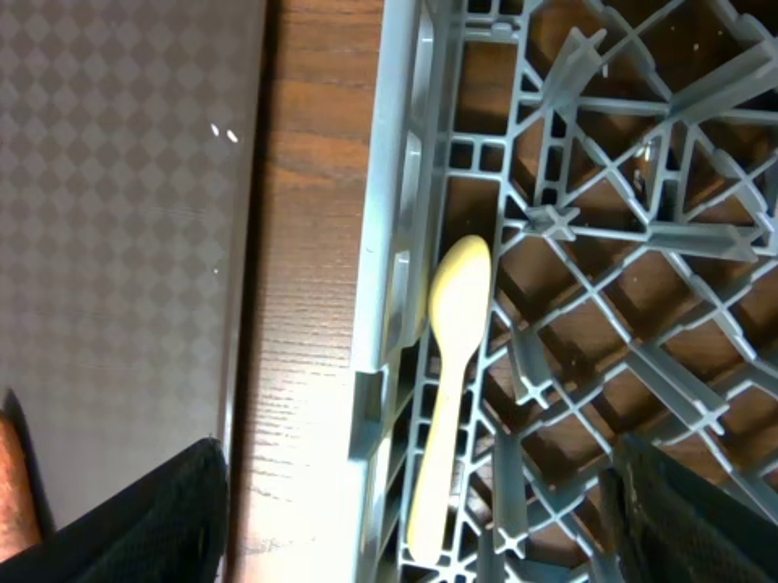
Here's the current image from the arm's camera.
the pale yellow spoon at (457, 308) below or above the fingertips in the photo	Above
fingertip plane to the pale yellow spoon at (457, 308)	12.4 cm
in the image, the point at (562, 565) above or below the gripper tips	Below
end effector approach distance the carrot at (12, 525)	14.0 cm
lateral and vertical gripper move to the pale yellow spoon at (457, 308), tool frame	2.0 cm to the right, then 2.7 cm down
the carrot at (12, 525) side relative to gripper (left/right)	Left
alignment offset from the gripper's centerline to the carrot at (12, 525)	22.6 cm to the left, then 17.4 cm down
